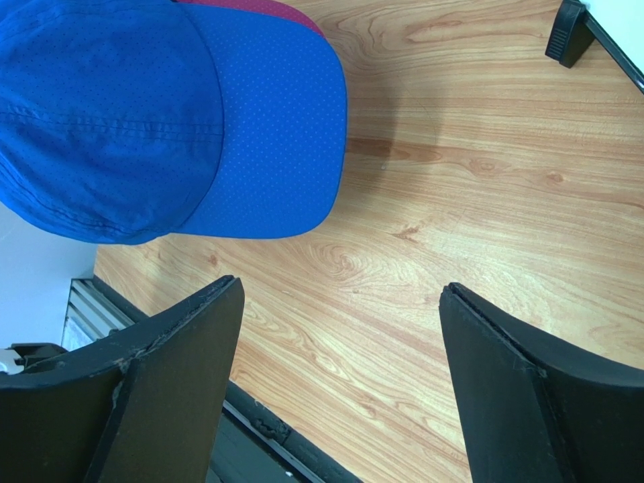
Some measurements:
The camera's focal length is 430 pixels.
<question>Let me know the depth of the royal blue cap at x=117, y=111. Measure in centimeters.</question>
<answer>Somewhere near 25.3 cm.</answer>
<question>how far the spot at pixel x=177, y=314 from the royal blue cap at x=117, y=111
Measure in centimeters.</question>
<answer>Close to 19.0 cm.</answer>
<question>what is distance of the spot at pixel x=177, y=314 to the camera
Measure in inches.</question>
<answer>About 4.3 in.</answer>
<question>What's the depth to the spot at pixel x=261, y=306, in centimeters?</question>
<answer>Roughly 44.8 cm.</answer>
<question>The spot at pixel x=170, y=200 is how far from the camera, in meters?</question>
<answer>Depth: 0.297 m.</answer>
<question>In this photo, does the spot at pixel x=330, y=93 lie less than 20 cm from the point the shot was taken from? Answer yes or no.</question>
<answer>No</answer>
